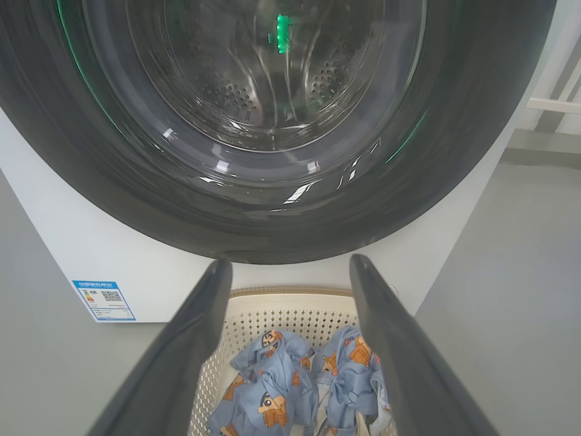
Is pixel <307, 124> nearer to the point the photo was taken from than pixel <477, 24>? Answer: no
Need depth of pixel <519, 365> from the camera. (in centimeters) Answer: approximately 52.0 cm
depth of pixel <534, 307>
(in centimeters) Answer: approximately 61.8 cm
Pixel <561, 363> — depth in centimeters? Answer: approximately 52.5 cm
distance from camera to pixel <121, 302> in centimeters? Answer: approximately 48.9 cm
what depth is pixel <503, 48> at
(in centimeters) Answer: approximately 23.3 cm
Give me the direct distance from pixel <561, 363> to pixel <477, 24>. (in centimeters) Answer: approximately 61.6 cm
